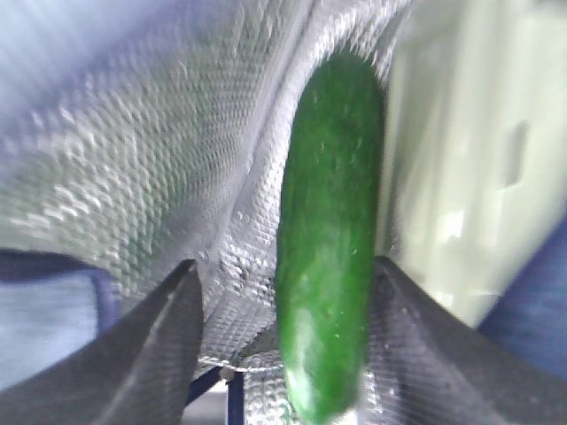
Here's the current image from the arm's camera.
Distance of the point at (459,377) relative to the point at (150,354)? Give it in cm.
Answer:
5.2
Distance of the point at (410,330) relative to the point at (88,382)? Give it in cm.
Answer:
5.7
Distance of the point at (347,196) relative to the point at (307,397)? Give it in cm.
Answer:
4.9
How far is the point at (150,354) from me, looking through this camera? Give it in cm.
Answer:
7.7
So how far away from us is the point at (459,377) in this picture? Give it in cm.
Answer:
6.7
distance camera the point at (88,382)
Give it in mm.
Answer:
66
